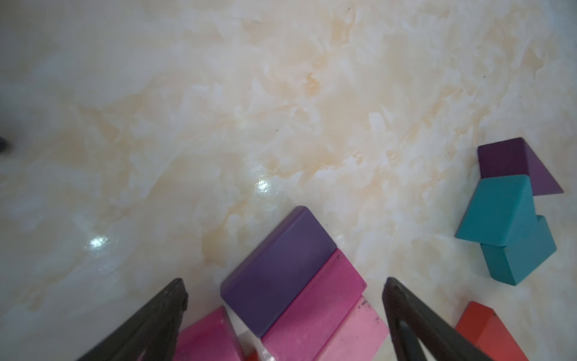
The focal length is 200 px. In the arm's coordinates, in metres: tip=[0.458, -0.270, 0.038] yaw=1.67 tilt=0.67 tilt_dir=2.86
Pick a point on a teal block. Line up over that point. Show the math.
Teal block: at (499, 217)
Going straight down, the gripper lands at: (280, 283)
Gap right in the picture ~ 0.156 m
Gap up in the picture ~ 0.029 m
Picture right, in the arm's axes = (cos(yaw), sin(yaw)) = (cos(1.67), sin(1.67)) = (-0.099, 0.995)
Picture up, in the arm's axes = (-sin(yaw), cos(yaw)) = (-0.995, -0.099)
Move = gap right * picture right + gap up * picture up = 0.156 * (-0.099, 0.995) + 0.029 * (-0.995, -0.099) = (-0.044, 0.152) m
Target = tip + move = (0.458, -0.270) + (-0.044, 0.152) = (0.414, -0.118) m
Length of the move = sqrt((-0.044)**2 + 0.152**2) = 0.158 m
Lined up before the move (within 0.02 m)? 0.158 >= 0.02, so no
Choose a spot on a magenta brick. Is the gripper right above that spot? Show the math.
Magenta brick: at (305, 326)
Going straight down, the gripper lands at: (280, 283)
Gap right in the picture ~ 0.013 m
Gap up in the picture ~ -0.021 m
Picture right, in the arm's axes = (cos(yaw), sin(yaw)) = (cos(1.67), sin(1.67)) = (-0.099, 0.995)
Picture up, in the arm's axes = (-sin(yaw), cos(yaw)) = (-0.995, -0.099)
Move = gap right * picture right + gap up * picture up = 0.013 * (-0.099, 0.995) + (-0.021) * (-0.995, -0.099) = (0.020, 0.015) m
Target = tip + move = (0.458, -0.270) + (0.020, 0.015) = (0.478, -0.255) m
Length of the move = sqrt(0.020**2 + 0.015**2) = 0.025 m
Lined up (within 0.02 m)? 0.025 >= 0.02, so no
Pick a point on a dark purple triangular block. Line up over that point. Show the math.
Dark purple triangular block: at (508, 157)
Going straight down, the gripper lands at: (280, 283)
Gap right in the picture ~ 0.180 m
Gap up in the picture ~ 0.072 m
Picture right, in the arm's axes = (cos(yaw), sin(yaw)) = (cos(1.67), sin(1.67)) = (-0.099, 0.995)
Picture up, in the arm's axes = (-sin(yaw), cos(yaw)) = (-0.995, -0.099)
Move = gap right * picture right + gap up * picture up = 0.180 * (-0.099, 0.995) + 0.072 * (-0.995, -0.099) = (-0.089, 0.172) m
Target = tip + move = (0.458, -0.270) + (-0.089, 0.172) = (0.369, -0.098) m
Length of the move = sqrt((-0.089)**2 + 0.172**2) = 0.194 m
Lined up before the move (within 0.02 m)? 0.194 >= 0.02, so no
